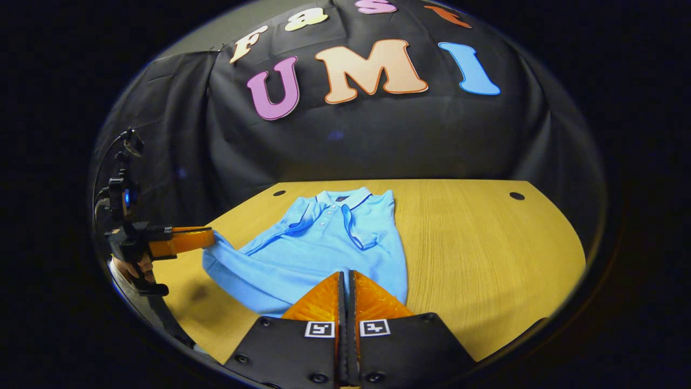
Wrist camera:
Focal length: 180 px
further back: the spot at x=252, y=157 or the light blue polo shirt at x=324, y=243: spot at x=252, y=157
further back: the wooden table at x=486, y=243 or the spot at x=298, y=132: spot at x=298, y=132
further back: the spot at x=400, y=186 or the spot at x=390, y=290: spot at x=400, y=186
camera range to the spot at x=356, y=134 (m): 0.574
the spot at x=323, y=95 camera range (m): 0.517
